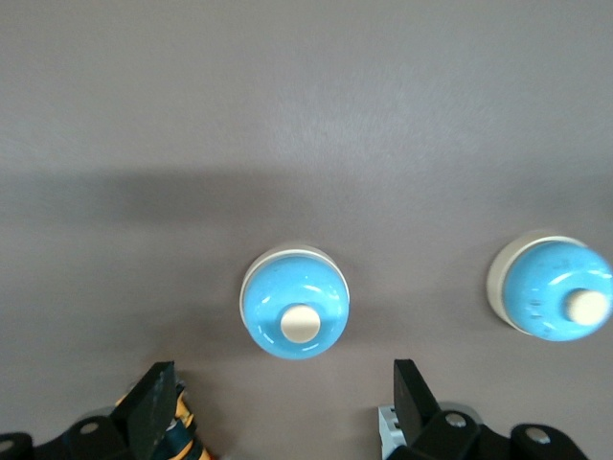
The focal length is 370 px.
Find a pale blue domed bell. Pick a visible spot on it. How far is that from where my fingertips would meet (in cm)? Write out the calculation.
Where the fingertips would meet: at (284, 366), depth: about 16.4 cm
Pale blue domed bell: at (294, 292), depth: about 19.0 cm
Forward = object depth - fingertip depth = 19.0 - 16.4 = 2.6 cm
Right of the fingertips: about 0.4 cm
Down from the fingertips: about -2.8 cm
Distance = sqrt(forward^2 + right^2 + down^2) = sqrt(2.6^2 + 0.4^2 + (-2.8)^2) = 3.8 cm
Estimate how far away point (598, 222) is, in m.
0.229
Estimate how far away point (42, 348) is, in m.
0.224
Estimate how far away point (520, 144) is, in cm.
21.7
